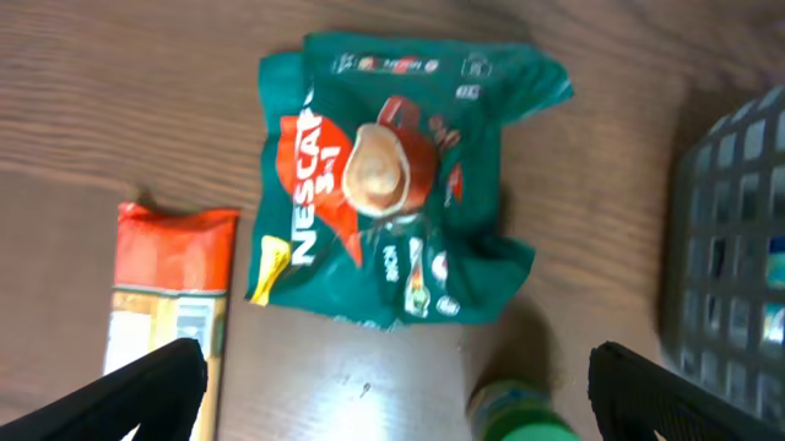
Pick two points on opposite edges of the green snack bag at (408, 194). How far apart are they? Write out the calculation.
True size ≈ 18.4 cm
Opposite edges: (400, 322), (418, 39)
Apparent size = √((418 − 400)² + (322 − 39)²) = 284 px
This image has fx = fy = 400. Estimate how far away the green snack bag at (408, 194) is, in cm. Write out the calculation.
Distance = focal length × true size / apparent size = 400 × 18.4 / 284 = 25.9 cm
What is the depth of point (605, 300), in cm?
32.1
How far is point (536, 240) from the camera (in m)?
0.326
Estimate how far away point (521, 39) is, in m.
0.336
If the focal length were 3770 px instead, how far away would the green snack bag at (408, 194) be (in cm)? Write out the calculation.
Distance = focal length × true size / apparent size = 3770 × 18.4 / 284 = 244.3 cm
